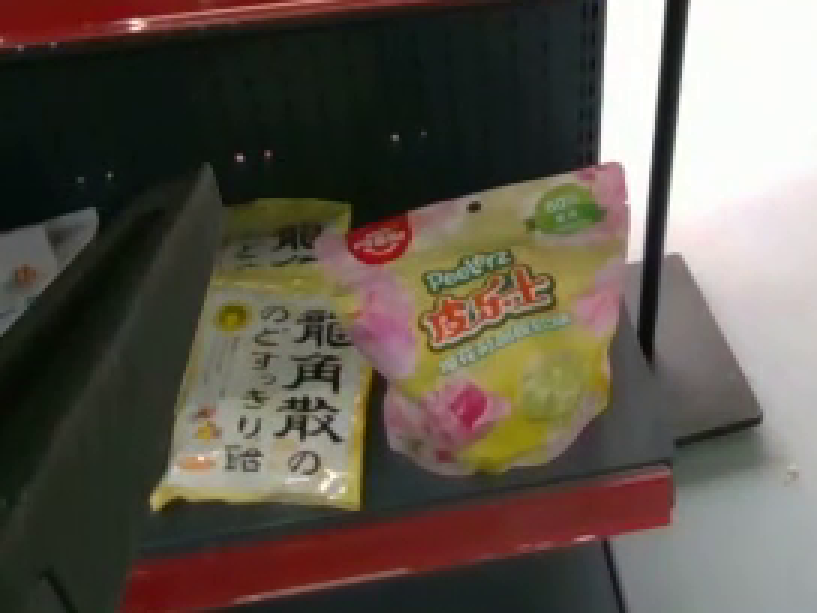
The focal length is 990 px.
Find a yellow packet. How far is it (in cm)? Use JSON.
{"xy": [479, 280], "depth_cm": 56.4}
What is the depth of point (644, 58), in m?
1.84
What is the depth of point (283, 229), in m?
0.77
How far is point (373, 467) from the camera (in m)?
0.65
